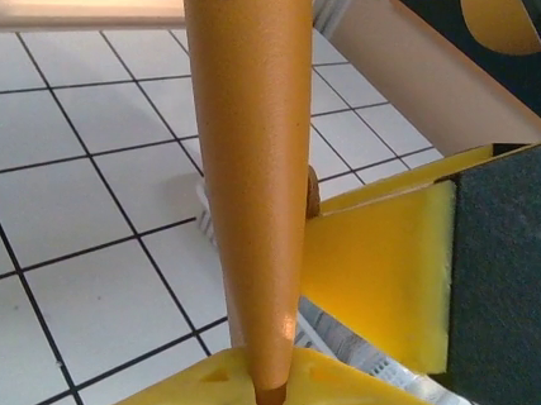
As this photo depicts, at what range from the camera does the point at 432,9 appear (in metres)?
0.764

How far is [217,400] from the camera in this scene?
0.072 m

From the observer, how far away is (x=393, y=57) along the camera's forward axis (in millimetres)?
825

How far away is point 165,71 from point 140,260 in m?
0.282

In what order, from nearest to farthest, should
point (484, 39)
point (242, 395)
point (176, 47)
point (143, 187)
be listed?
point (242, 395)
point (143, 187)
point (176, 47)
point (484, 39)

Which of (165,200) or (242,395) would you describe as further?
(165,200)

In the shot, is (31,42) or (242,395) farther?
(31,42)

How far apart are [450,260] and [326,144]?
22.04 inches

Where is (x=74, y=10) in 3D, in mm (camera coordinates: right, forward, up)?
(-242, 603, 237)

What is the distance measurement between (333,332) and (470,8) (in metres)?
0.564

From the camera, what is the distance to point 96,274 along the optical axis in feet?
1.277

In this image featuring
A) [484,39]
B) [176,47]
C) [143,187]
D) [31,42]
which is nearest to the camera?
[143,187]

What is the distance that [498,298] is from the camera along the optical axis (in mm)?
83

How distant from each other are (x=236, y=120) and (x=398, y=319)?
1.80 inches

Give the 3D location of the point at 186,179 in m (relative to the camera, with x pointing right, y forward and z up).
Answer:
(-0.084, 0.498, 0.024)

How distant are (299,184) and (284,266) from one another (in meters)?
0.013

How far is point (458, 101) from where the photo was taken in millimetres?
761

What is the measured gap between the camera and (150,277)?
407mm

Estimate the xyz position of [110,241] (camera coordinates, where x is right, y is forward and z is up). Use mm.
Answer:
(-134, 414, -32)

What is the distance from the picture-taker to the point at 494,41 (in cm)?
71.2

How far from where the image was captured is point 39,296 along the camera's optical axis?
35.8 centimetres

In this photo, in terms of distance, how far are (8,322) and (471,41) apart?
69.3 cm
